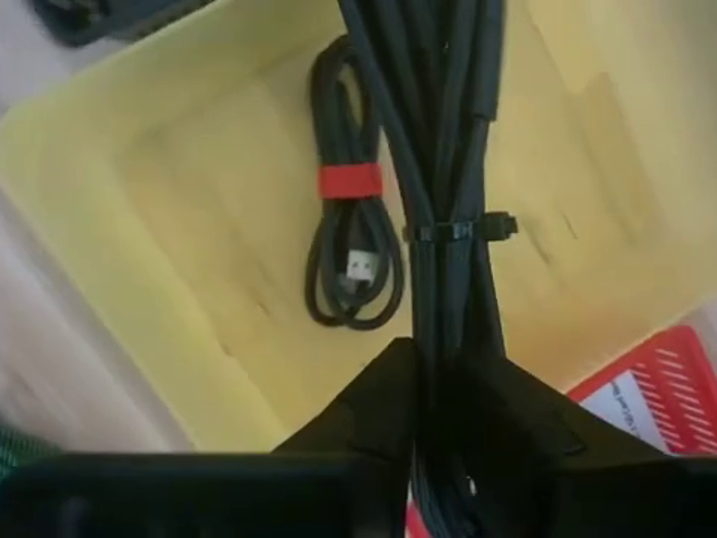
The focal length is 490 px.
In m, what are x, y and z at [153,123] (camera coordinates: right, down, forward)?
(-0.091, -0.065, 0.222)

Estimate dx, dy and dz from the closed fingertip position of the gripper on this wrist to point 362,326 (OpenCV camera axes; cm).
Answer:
(-1.5, 0.9, 12.8)

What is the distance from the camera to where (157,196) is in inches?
8.93

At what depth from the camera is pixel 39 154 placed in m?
0.220

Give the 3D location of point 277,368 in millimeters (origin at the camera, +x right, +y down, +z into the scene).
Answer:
(-40, 49, 244)

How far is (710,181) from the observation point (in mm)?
223

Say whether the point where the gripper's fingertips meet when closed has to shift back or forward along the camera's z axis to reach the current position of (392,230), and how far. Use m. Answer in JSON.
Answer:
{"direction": "forward", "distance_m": 0.115}

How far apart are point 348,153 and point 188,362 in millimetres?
126

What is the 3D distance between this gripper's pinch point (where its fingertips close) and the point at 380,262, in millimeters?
116

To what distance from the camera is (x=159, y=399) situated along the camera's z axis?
0.240 m

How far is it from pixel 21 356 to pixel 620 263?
11.68 inches

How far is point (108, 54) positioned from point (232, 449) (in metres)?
0.191

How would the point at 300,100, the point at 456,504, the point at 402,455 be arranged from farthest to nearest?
1. the point at 300,100
2. the point at 456,504
3. the point at 402,455

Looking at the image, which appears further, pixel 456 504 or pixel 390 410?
pixel 456 504

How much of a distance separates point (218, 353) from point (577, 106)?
21.9 centimetres

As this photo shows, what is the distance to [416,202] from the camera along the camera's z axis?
0.097 metres

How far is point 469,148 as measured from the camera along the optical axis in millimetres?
97

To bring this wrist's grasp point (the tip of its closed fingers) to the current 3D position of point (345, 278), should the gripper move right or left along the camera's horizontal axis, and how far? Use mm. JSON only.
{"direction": "left", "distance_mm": 23}

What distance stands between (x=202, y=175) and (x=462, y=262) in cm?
16.6

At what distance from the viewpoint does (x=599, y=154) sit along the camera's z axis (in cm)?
24.7

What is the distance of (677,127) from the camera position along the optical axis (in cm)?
22.6

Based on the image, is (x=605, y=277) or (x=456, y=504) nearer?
(x=456, y=504)

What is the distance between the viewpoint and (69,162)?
221mm

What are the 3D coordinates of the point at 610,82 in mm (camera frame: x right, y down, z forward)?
(130, -96, 241)

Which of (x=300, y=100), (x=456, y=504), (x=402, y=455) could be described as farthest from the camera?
(x=300, y=100)

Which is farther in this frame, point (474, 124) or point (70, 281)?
point (70, 281)
